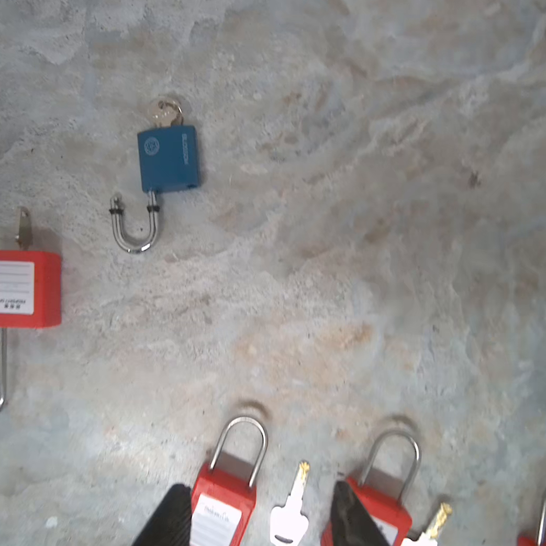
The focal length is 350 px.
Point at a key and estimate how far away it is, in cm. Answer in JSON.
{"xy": [288, 523], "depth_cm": 23.3}
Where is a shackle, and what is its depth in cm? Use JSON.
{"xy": [243, 419], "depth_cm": 23.1}
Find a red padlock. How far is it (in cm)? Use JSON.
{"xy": [222, 493], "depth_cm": 21.5}
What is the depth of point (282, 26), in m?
0.232
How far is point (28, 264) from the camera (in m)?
0.220
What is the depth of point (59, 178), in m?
0.240
